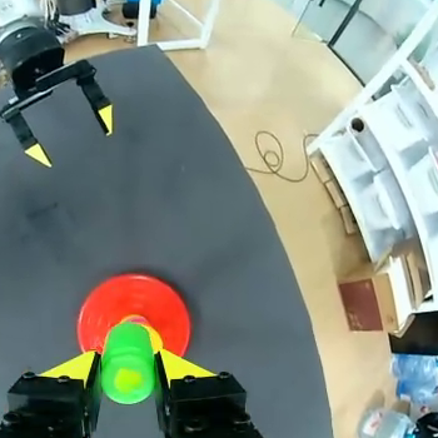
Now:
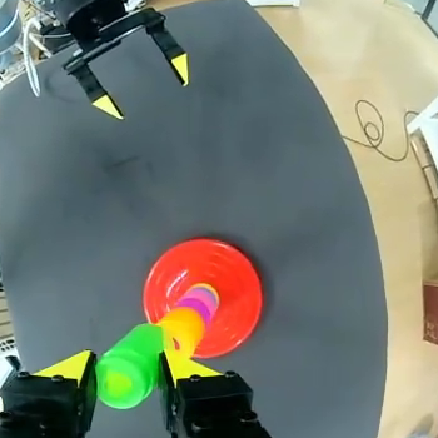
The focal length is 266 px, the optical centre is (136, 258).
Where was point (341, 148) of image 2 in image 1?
[245, 177]
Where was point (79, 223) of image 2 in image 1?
[6, 270]
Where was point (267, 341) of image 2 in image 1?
[202, 358]
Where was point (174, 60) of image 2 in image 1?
[101, 111]
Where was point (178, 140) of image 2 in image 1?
[97, 185]
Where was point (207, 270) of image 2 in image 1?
[134, 303]
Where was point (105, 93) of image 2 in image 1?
[36, 141]
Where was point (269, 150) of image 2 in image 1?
[181, 189]
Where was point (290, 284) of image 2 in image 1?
[214, 304]
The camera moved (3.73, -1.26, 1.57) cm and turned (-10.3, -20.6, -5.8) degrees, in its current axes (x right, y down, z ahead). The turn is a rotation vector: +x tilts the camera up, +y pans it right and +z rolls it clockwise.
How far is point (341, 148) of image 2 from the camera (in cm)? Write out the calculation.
In image 1: (245, 177)
Lens distortion: too large to triangulate
Estimated depth: about 30.6 cm
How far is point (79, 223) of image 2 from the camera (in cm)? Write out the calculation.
In image 1: (6, 270)
Lens distortion: too large to triangulate
Estimated depth: about 43.9 cm
